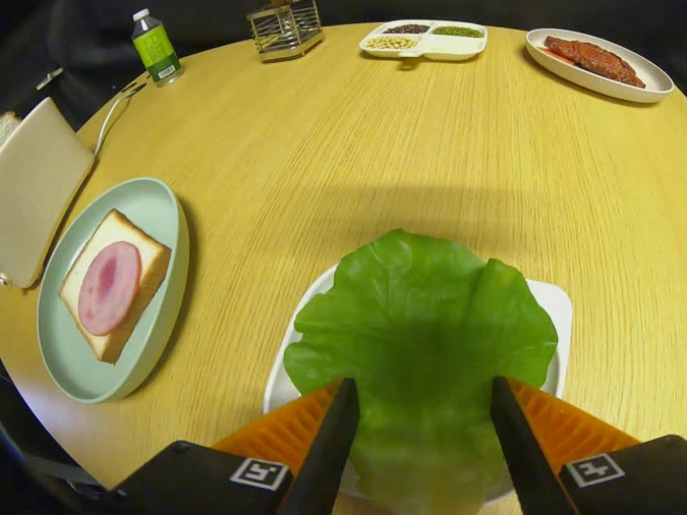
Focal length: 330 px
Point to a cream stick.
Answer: Not in frame.
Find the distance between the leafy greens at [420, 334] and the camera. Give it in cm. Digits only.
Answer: 14.8
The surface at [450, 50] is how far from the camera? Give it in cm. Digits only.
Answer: 31.2
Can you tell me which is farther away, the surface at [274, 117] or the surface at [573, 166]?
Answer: surface at [274, 117]
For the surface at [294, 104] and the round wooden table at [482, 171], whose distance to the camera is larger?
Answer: surface at [294, 104]
